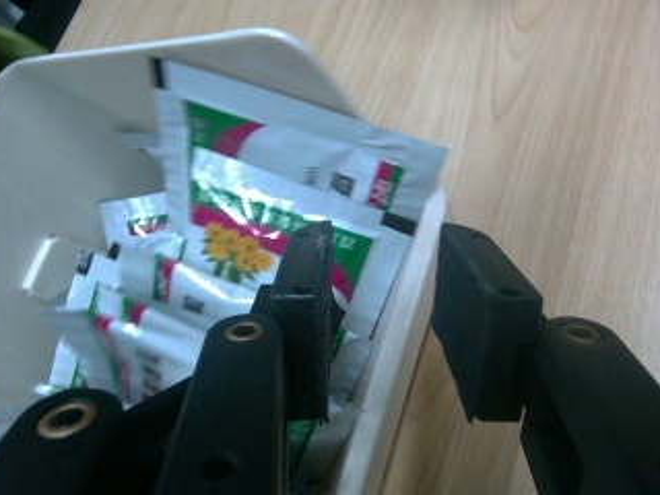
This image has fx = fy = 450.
1. Depth reading at the spot at pixel x=366, y=460? Use a full sentence.
The depth of the spot at pixel x=366, y=460 is 10 cm.
2. Along the viewing direction, how far away is the spot at pixel x=42, y=388? Use a full sentence.
The photo places the spot at pixel x=42, y=388 at a depth of 19 cm.
3. I'd like the distance from the camera to the spot at pixel x=487, y=60. Use a full sentence.
Relative to the camera, the spot at pixel x=487, y=60 sits at a depth of 20 cm.
4. Compute the depth of the spot at pixel x=582, y=112 in camera coordinates. Use a full sentence.
In this image, the depth of the spot at pixel x=582, y=112 is roughly 17 cm.
5. Which one's further back, the spot at pixel x=225, y=97 or the spot at pixel x=586, y=106? Use a full sentence.
Between the spot at pixel x=225, y=97 and the spot at pixel x=586, y=106, the object deeper in the scene is the spot at pixel x=586, y=106.
6. How far does the camera sit from the spot at pixel x=405, y=240? Use a full sentence.
From the lens, the spot at pixel x=405, y=240 is about 13 cm away.
7. how far is it the spot at pixel x=225, y=97 to the spot at pixel x=405, y=240
Use a full sentence.
A straight line from the spot at pixel x=225, y=97 to the spot at pixel x=405, y=240 would be 6 cm long.
